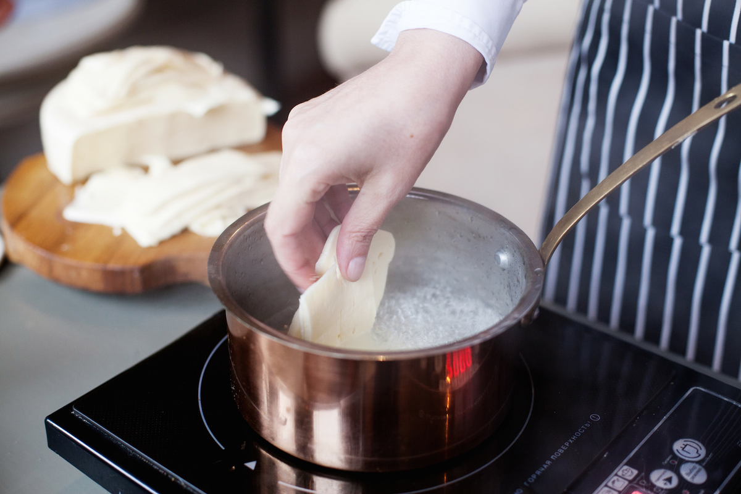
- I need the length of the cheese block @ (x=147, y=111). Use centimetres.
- 20.2cm.
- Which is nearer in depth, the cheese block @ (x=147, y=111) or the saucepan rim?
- The saucepan rim.
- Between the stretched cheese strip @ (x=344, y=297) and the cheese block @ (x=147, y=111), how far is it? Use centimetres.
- 38.9cm.
